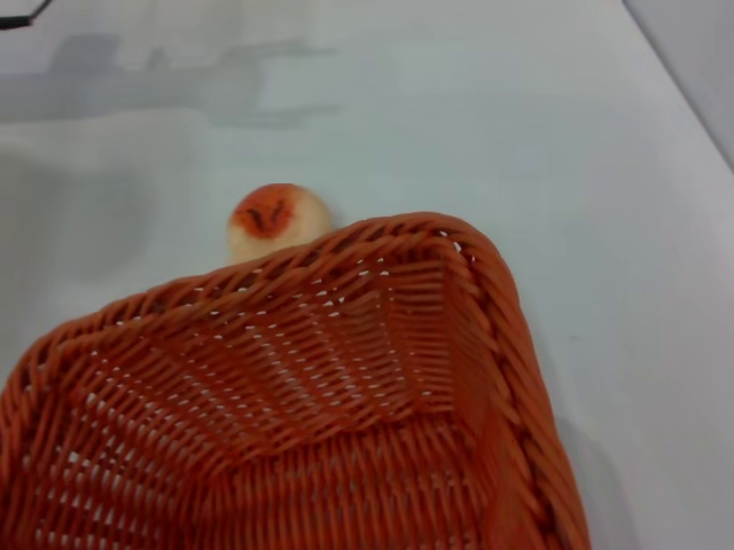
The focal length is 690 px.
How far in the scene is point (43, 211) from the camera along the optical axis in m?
0.479

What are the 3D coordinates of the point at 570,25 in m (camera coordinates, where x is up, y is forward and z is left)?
(0.201, 0.559, -0.156)

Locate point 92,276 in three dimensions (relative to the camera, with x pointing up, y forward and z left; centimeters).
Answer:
(0.0, 44.3, 17.9)

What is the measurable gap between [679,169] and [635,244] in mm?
73

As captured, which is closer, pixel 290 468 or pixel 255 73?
pixel 290 468

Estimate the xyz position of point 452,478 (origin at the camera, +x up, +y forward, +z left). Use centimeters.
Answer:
(-9.9, 34.3, -3.8)

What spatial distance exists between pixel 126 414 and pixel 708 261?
0.330 metres

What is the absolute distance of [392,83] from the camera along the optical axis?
0.533 m

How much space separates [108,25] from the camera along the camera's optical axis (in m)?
0.606

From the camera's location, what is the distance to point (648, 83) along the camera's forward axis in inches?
20.06

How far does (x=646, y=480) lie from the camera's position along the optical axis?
34.3 cm

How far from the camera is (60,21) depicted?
0.614m

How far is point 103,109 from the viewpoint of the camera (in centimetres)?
53.9

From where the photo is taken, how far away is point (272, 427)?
353mm

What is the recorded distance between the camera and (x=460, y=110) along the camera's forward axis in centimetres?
50.8

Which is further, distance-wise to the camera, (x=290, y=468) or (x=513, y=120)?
(x=513, y=120)

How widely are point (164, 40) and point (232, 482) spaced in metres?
0.395

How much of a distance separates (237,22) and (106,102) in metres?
0.133

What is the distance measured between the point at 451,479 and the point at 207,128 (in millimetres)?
318

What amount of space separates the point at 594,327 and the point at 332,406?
0.511ft

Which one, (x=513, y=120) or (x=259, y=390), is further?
(x=513, y=120)
